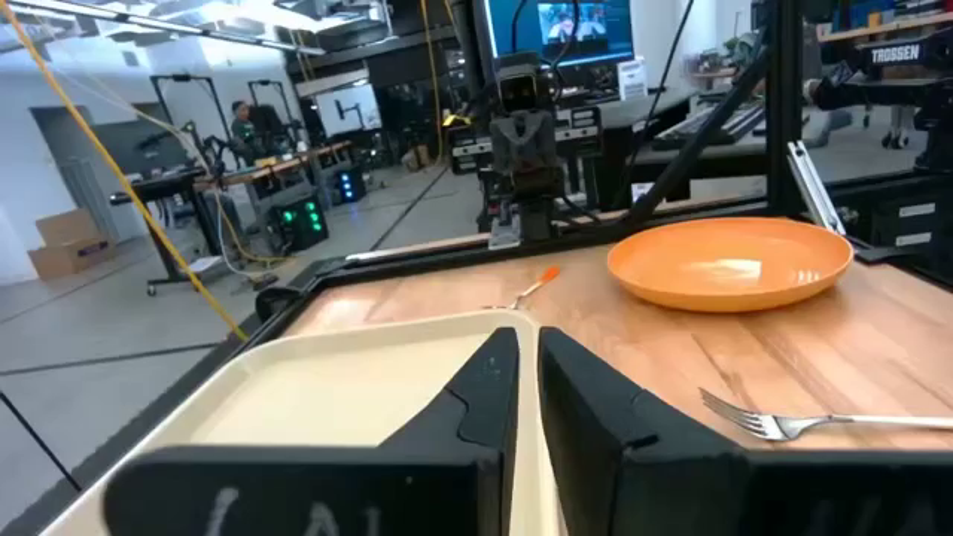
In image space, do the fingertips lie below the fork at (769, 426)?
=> no
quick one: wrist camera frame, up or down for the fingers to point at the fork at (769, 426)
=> down
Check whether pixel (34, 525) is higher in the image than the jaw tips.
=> no
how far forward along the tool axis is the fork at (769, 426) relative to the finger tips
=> approx. 17.3 centimeters
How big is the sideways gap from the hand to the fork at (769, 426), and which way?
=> right by 18.5 centimeters
